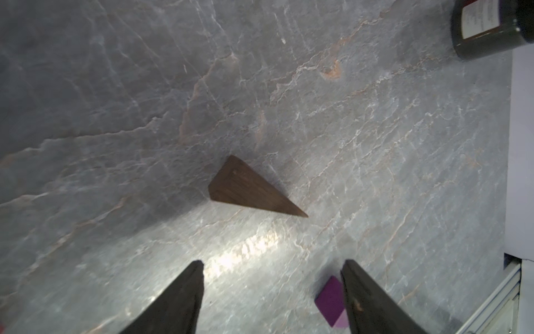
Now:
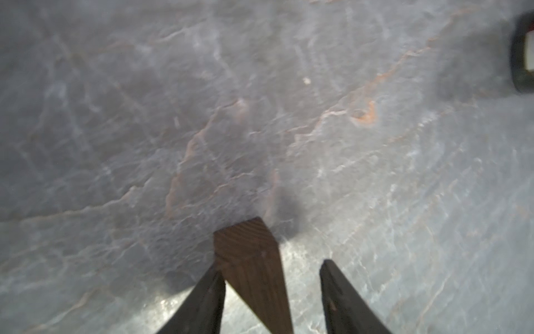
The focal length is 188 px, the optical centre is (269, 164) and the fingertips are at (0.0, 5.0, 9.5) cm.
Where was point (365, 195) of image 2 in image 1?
[334, 137]
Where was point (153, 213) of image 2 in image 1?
[170, 139]
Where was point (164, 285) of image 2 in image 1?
[180, 197]
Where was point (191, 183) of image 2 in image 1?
[198, 117]
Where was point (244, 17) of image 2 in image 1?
out of view
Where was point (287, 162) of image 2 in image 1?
[270, 106]
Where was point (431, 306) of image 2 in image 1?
[395, 235]
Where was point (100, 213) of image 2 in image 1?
[131, 136]
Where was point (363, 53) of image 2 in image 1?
[327, 21]
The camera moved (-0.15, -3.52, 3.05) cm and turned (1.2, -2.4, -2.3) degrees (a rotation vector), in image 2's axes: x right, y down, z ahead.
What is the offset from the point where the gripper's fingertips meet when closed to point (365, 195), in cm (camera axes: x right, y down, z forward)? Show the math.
Match in image 1: (334, 137)
Lens distortion: small, but non-square pixels can throw off triangulation
Depth ~ 12.5 cm
Right of the camera ~ 6.4 cm
Down from the camera ~ 1.9 cm
Offset = (right, down, depth) - fingertips = (6.4, 1.9, 12.5) - (0.0, 5.0, 9.5) = (6.4, -3.1, 3.0) cm
Between the fingers? no
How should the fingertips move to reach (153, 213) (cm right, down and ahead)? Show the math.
Match in image 1: (170, 139)
Lens distortion: small
With the camera's turn undone = (170, 139) rotated by (-1.2, 2.4, 2.3) degrees = (181, 140)
Shift in y = 140 - 213 = -73 px
Pixels from centre = 140 - 164 = -24 px
Depth = (focal length * move down - pixels from centre * move ahead) / shift = (188 * (-3.52) - (-24) * 3.05) / (-73) = (-661.76 - (-73.2)) / (-73) = -588.56 / (-73) = 8.1 cm
Right of the camera = (x - centre x) * depth / focal length = (153 - 269) * 8.1 / 188 = -5.0 cm
Down from the camera = (y - centre y) * depth / focal length = (213 - 164) * 8.1 / 188 = 2.1 cm
Offset = (right, down, depth) - fingertips = (-5.0, 2.1, 8.1) - (0.0, 5.0, 9.5) = (-5.0, -2.9, -1.4) cm
Between the fingers? no
